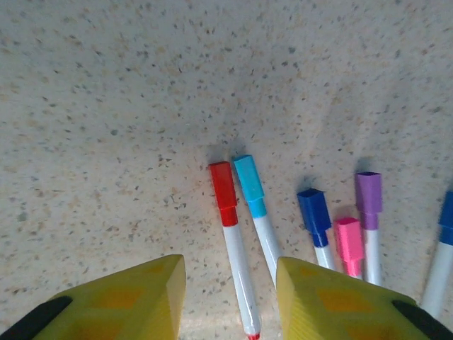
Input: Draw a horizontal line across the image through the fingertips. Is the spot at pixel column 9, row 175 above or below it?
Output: In the image, the spot at pixel column 9, row 175 is above the fingertips.
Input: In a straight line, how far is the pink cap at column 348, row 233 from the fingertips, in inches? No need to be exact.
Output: The straight-line distance between the gripper tips and the pink cap at column 348, row 233 is 4 inches.
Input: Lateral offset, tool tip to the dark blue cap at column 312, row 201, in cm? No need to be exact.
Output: The side offset from the fingertips to the dark blue cap at column 312, row 201 works out to 5 centimeters right.
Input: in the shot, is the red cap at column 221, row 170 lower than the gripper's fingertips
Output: No.
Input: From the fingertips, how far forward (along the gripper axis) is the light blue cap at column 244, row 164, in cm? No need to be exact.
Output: The approach-axis offset between the TCP and the light blue cap at column 244, row 164 is 6 centimeters.
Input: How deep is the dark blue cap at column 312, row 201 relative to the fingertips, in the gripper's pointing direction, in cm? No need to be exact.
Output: Measured along the approach axis, the fingertips are short of the dark blue cap at column 312, row 201 by 6 centimeters.
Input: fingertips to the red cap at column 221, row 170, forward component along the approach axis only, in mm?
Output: The approach depth from the fingertips to the red cap at column 221, row 170 is about 61 millimeters.
